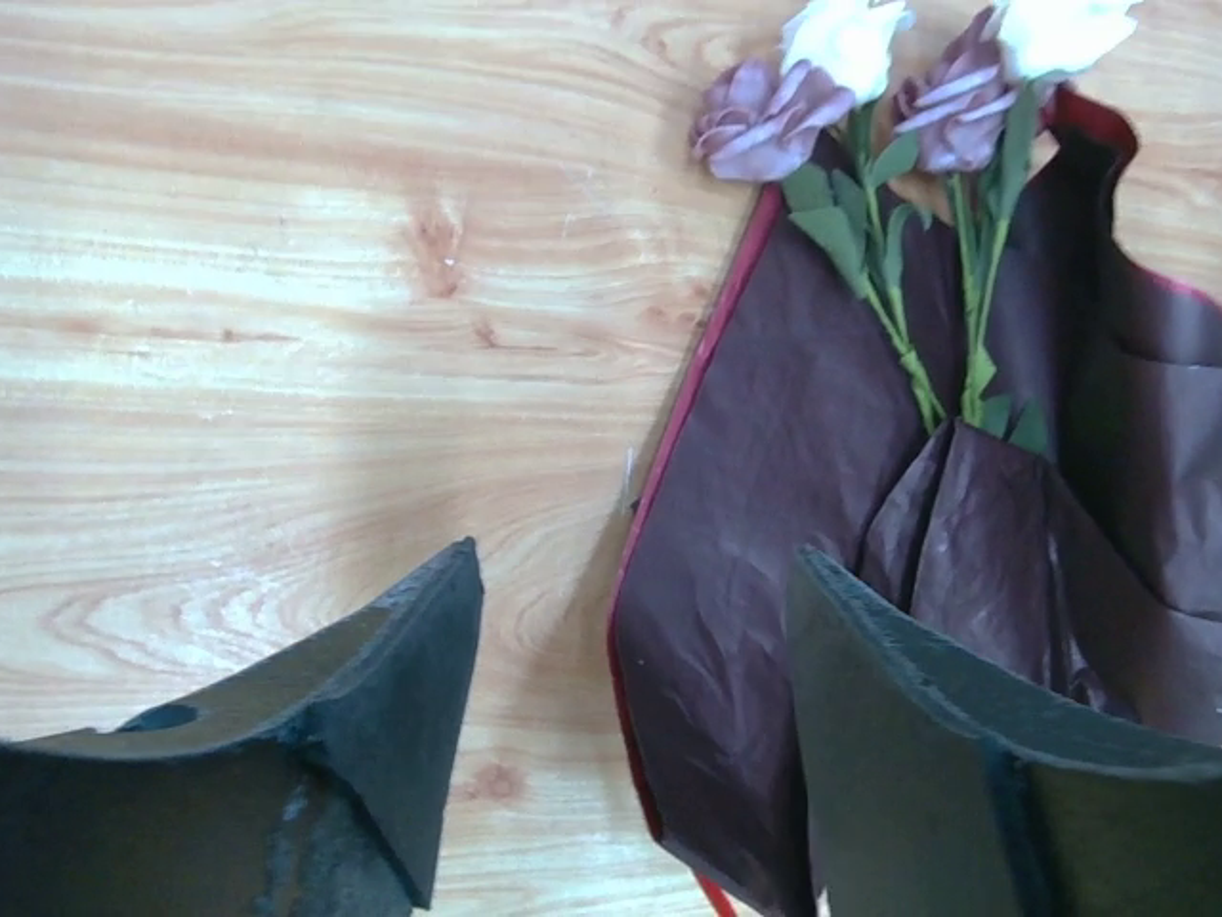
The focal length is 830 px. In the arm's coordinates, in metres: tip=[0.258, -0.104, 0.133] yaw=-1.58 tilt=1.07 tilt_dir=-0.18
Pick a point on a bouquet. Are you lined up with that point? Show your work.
Bouquet: pixel (1112, 486)
Going straight down, the gripper lands at: (518, 573)
Offset right in the picture ≈ 0.193 m
Offset up in the picture ≈ 0.031 m
Picture right, in the arm's axes = (cos(yaw), sin(yaw)) = (cos(-1.58), sin(-1.58)) = (-0.009, -1.000)
Picture up, in the arm's axes = (-sin(yaw), cos(yaw)) = (1.000, -0.009)
Move = offset right × picture right + offset up × picture up = 0.193 × (-0.009, -1.000) + 0.031 × (1.000, -0.009) = (0.029, -0.193) m
Target = tip + move = (0.258, -0.104) + (0.029, -0.193) = (0.287, -0.297) m
Distance to move = √(0.029² + (-0.193)²) = 0.195 m
Lined up (within 0.02 m)? 0.195 ≥ 0.02, so no
